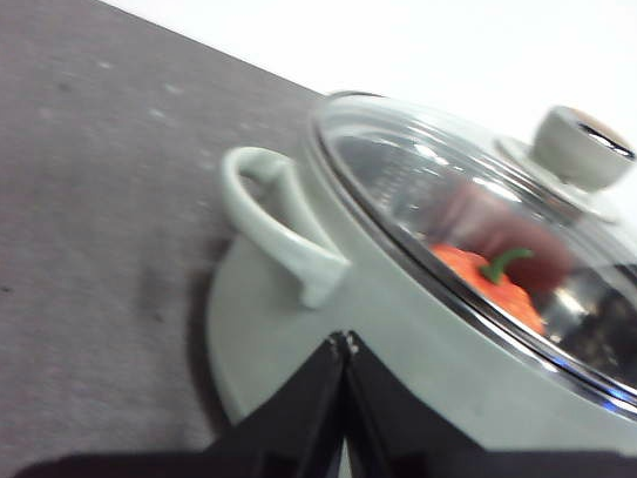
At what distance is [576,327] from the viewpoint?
30.9 cm

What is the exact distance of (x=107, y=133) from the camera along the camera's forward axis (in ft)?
1.40

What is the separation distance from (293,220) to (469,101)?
0.76m

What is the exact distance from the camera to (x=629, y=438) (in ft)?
0.58

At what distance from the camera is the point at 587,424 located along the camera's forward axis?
174 mm

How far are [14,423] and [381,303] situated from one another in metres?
0.15

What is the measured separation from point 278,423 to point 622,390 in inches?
5.50

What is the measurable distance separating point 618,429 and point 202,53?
2.132 feet

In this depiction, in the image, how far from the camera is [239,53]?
745 mm

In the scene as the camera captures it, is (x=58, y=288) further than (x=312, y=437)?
Yes

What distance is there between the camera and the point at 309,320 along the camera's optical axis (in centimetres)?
20.6

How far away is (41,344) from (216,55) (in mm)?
546

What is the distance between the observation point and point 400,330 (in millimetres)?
181

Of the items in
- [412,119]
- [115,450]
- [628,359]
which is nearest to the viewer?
[115,450]

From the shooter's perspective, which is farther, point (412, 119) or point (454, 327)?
point (412, 119)

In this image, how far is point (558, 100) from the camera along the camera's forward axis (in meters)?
0.92

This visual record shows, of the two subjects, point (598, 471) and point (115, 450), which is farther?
point (115, 450)

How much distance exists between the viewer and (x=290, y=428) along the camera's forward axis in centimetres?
8.5

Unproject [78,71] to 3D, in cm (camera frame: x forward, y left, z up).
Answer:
(48.6, 21.3, 14.9)

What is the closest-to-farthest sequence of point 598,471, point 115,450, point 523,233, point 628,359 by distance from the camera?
point 598,471 < point 115,450 < point 628,359 < point 523,233

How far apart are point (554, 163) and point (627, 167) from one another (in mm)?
30

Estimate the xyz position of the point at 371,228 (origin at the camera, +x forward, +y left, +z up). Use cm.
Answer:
(18.6, -1.9, 0.4)

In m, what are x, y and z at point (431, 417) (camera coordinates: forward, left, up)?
(0.087, -0.019, -0.029)
